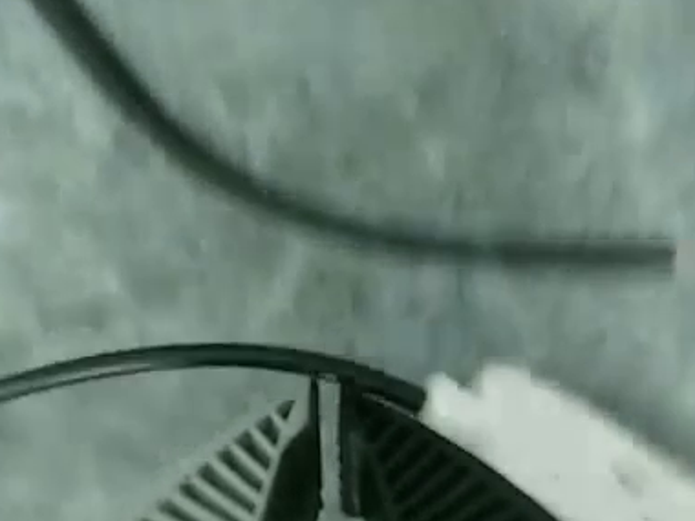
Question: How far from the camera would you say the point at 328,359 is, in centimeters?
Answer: 13.4 cm.

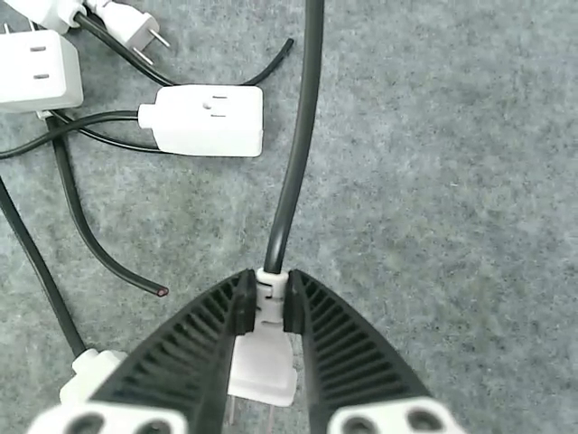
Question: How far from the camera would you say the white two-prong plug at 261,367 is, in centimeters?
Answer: 12.5 cm.

